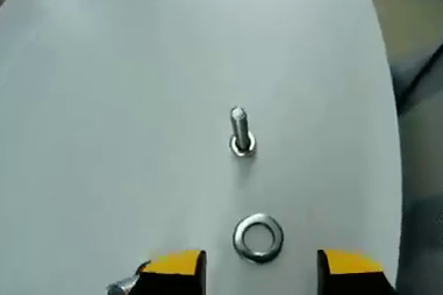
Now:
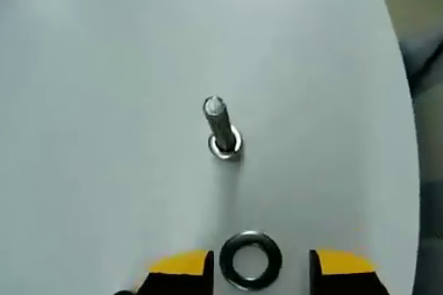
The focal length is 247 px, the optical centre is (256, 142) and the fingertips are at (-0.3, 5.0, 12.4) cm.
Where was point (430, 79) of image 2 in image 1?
[417, 95]
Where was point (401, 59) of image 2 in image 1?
[391, 81]
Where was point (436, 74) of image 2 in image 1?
[422, 91]
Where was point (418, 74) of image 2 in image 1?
[406, 92]
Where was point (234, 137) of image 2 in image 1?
[249, 139]
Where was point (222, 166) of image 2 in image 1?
[239, 162]
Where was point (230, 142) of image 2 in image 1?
[246, 143]
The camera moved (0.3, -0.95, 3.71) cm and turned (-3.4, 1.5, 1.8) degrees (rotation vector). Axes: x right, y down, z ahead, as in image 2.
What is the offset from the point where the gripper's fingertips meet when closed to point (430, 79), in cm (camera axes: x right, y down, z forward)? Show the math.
Match in image 1: (417, 95)
Lens distortion: too large to triangulate
Depth by eye ≈ 16.6 cm
Right of the camera ≈ 14.7 cm
Down from the camera ≈ -5.4 cm
From the fingertips = (right, down, depth) − fingertips = (14.7, -5.4, 16.6) − (-0.3, 5.0, 12.4) = (15.0, -10.4, 4.2) cm
Would the fingertips close on that exact spot? no
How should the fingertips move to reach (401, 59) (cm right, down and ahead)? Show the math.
Match in image 1: (391, 81)
Lens distortion: too large to triangulate
Depth by eye ≈ 17.8 cm
Right of the camera ≈ 12.5 cm
Down from the camera ≈ -7.2 cm
From the fingertips = (right, down, depth) − fingertips = (12.5, -7.2, 17.8) − (-0.3, 5.0, 12.4) = (12.8, -12.2, 5.4) cm
Would the fingertips close on that exact spot? no
